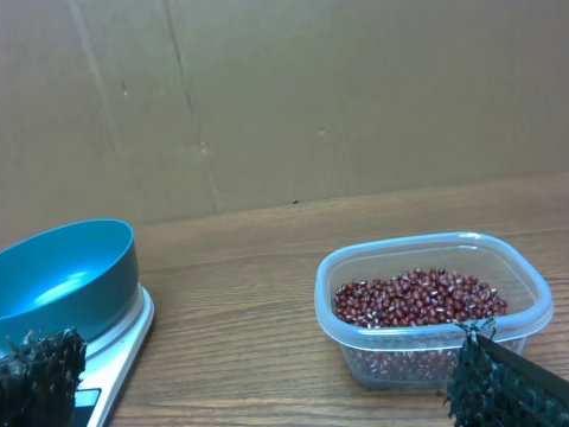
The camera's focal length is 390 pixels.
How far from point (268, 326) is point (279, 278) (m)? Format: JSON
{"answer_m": 0.080}

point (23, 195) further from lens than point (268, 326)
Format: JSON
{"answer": true}

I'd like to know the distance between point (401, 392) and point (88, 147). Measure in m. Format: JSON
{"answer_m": 0.582}

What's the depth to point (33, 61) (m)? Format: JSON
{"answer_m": 0.569}

